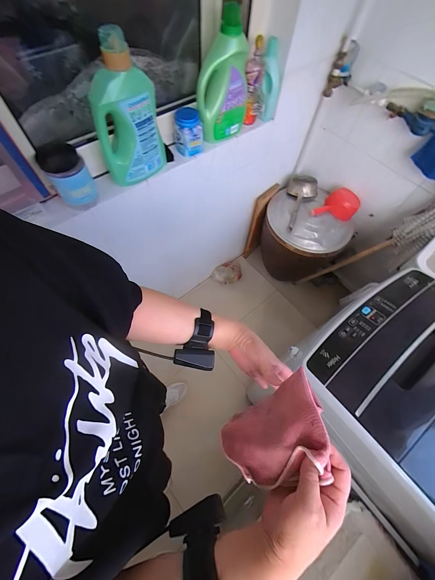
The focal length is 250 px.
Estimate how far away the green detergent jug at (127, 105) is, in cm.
65.4
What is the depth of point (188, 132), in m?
0.801
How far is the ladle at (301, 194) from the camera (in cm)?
133.5
